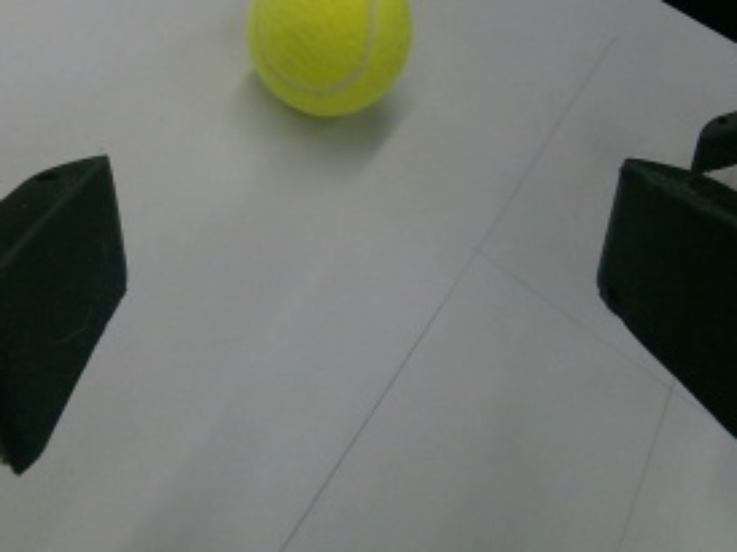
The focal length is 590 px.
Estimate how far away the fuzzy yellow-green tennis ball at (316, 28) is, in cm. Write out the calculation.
True size ≈ 6.2 cm
Opposite edges: (248, 28), (410, 28)
Size in pixels = 410 − 248 = 162 px
Depth = focal length × true size / size in pixels = 590 × 6.2 / 162 = 22.6 cm
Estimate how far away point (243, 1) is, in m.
0.287
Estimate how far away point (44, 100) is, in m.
0.233
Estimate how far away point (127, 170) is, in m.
0.224
